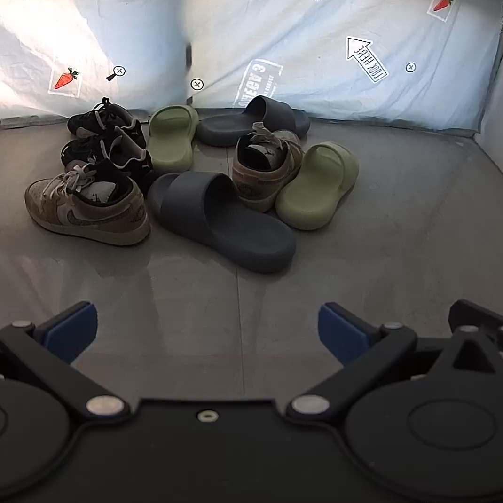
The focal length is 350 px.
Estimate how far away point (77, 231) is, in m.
0.538
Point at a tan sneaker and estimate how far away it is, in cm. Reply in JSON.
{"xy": [90, 207], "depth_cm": 48.7}
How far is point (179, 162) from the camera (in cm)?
65.7
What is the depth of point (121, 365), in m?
0.403
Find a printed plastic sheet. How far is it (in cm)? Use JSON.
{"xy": [297, 33], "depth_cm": 68.0}
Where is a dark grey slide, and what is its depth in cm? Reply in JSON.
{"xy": [227, 221], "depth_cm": 53.8}
